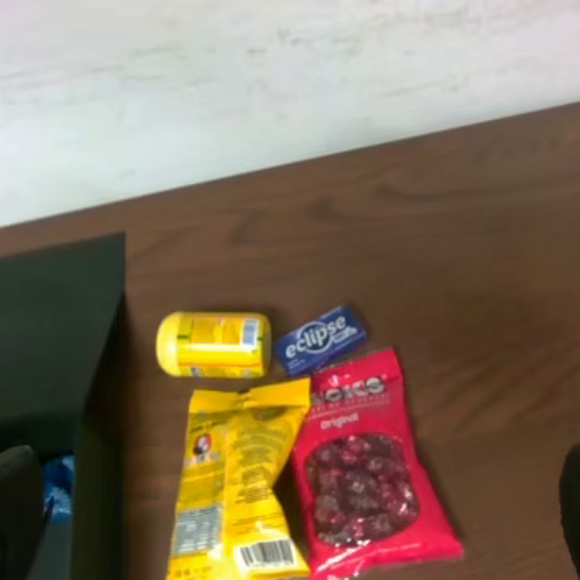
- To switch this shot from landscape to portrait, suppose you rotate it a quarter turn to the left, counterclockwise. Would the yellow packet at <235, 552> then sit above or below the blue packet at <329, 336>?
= below
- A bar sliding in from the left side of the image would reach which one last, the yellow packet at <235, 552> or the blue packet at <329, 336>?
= the blue packet
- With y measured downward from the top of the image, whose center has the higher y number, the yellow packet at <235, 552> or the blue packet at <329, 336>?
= the yellow packet
